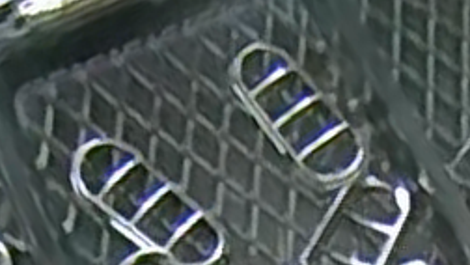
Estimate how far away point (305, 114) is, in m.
0.37
